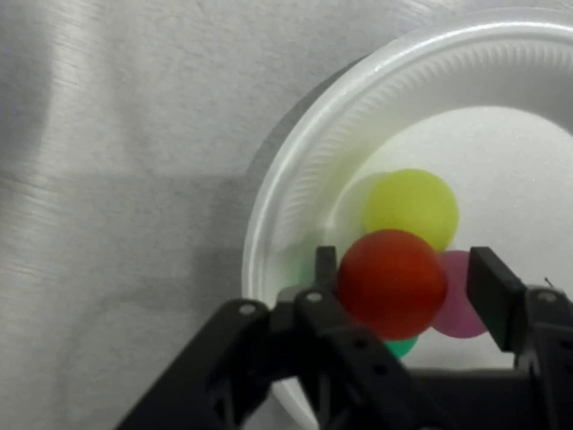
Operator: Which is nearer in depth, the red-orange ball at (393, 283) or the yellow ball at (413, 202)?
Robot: The red-orange ball.
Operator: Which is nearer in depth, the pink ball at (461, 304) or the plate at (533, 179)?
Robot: The pink ball.
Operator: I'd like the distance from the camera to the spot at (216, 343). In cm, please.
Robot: Around 10.5 cm.
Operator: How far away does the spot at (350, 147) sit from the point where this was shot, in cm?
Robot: Around 18.4 cm.
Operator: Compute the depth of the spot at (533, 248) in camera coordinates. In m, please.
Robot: Around 0.214 m.
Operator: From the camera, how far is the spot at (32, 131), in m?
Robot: Around 0.190 m.
